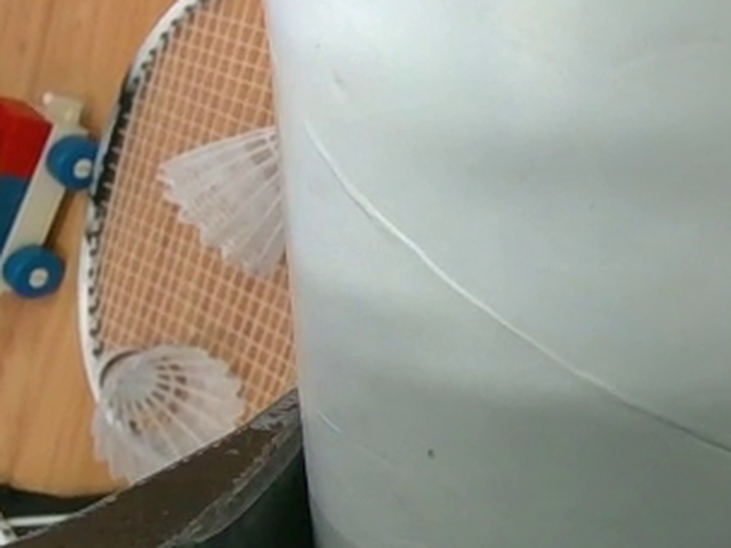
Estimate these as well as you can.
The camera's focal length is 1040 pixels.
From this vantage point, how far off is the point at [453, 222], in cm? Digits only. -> 7.4
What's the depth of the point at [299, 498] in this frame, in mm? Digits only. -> 108
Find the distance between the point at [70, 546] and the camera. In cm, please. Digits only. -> 8.8
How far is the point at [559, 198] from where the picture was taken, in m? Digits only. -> 0.070
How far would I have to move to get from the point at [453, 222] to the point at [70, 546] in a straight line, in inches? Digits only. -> 1.6
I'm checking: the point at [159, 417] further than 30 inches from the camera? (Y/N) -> N
